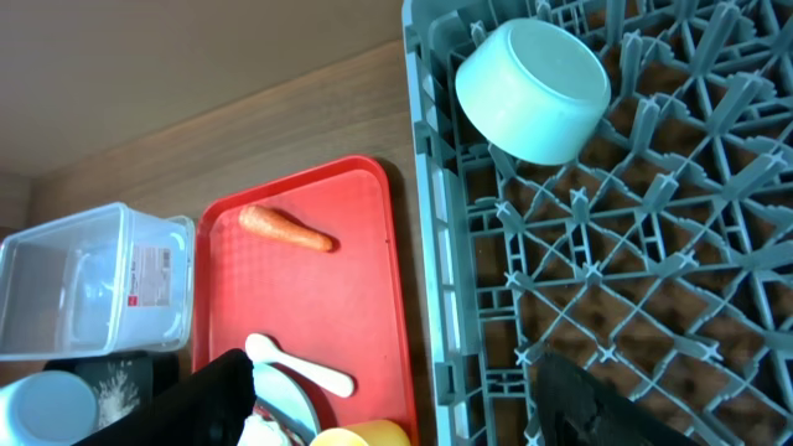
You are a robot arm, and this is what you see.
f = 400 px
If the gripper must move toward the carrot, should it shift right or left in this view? Left
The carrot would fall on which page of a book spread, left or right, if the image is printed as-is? Left
